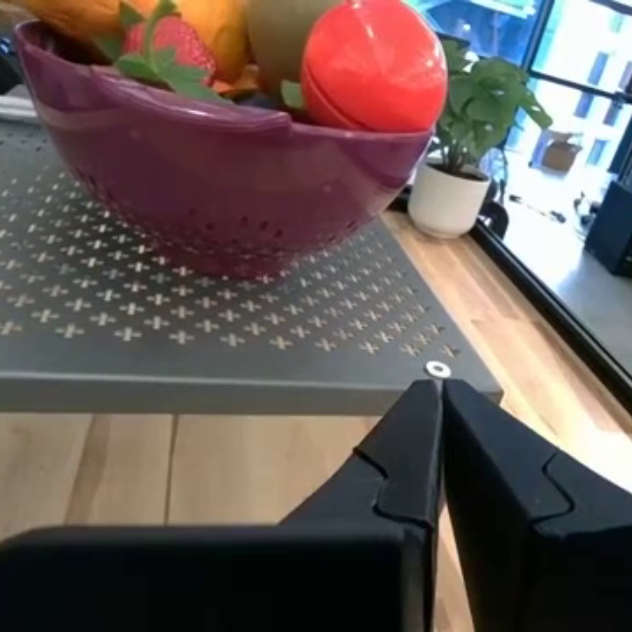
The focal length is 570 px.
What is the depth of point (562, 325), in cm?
58.9
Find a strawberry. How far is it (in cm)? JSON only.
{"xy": [176, 35], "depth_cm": 18.0}
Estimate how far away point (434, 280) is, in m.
0.62
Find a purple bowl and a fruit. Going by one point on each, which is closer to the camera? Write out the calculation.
Purple bowl: pixel (243, 185), depth ≈ 16.1 cm
Fruit: pixel (374, 64), depth ≈ 18.9 cm
Comparison: 16.1 < 18.9
Closer: purple bowl
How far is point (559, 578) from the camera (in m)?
0.05
